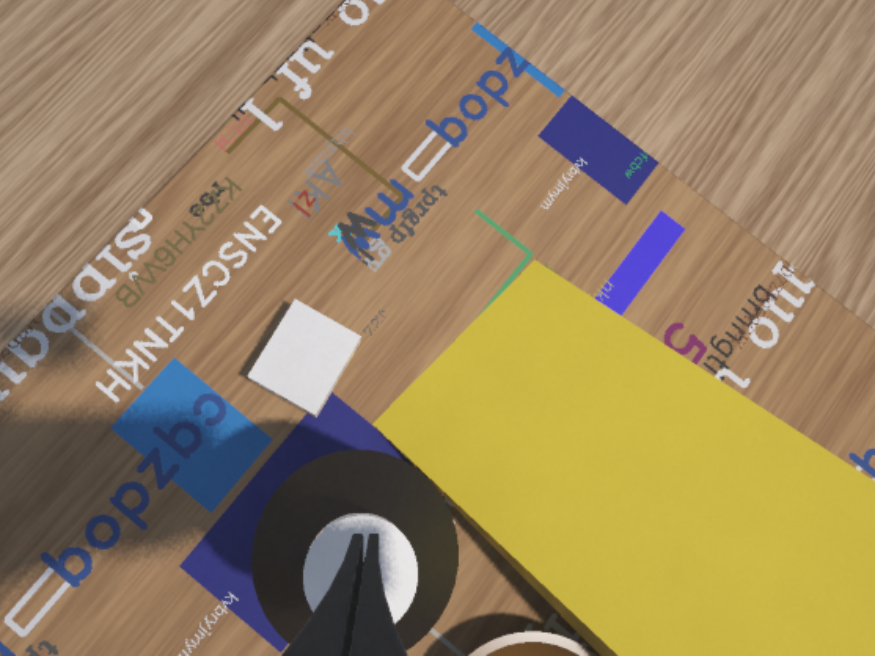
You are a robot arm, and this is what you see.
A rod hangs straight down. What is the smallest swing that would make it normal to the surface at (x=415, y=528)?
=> 58°.
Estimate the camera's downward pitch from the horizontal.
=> 78°.
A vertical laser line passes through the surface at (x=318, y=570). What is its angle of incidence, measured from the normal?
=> 0°.
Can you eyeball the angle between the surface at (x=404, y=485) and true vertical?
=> 32°.
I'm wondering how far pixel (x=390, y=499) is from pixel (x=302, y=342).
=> 132 millimeters.
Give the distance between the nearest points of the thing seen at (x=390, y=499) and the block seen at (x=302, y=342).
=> 19 millimeters.
